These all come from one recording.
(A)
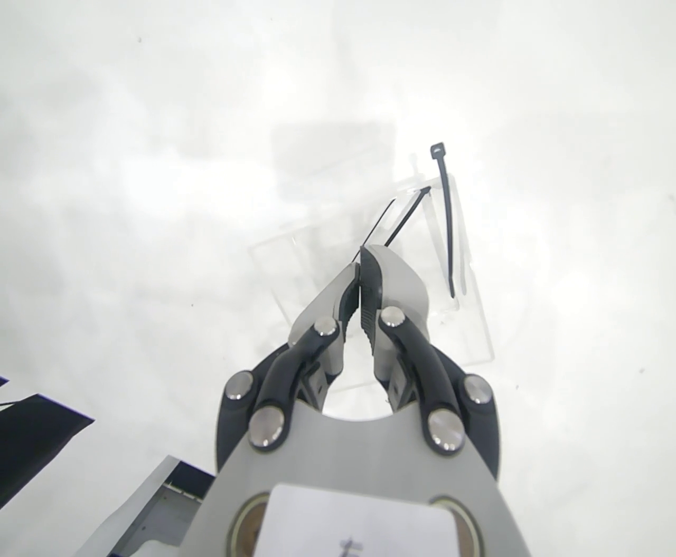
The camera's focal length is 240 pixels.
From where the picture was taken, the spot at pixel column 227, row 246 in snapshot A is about 15.3 centimetres away.
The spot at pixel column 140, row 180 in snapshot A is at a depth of 14.3 centimetres.
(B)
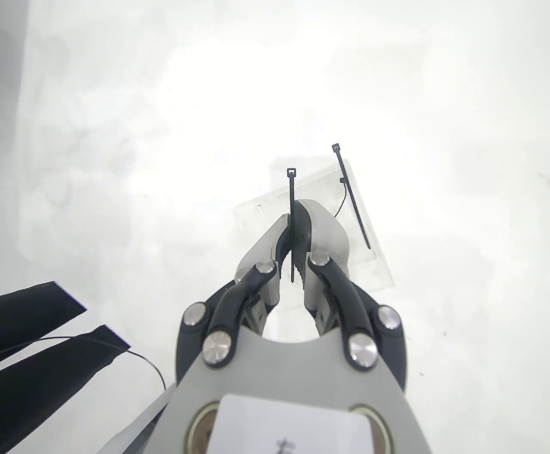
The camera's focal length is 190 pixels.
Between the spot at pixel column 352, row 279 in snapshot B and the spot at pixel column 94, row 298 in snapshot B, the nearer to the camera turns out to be the spot at pixel column 352, row 279 in snapshot B.
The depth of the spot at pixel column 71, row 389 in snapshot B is 52.5 centimetres.
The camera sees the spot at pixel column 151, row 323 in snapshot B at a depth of 24.9 centimetres.
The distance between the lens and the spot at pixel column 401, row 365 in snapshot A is 7.6 centimetres.
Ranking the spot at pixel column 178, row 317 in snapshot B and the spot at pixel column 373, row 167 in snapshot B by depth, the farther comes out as the spot at pixel column 178, row 317 in snapshot B.
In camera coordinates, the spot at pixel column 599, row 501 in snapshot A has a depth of 20.1 centimetres.
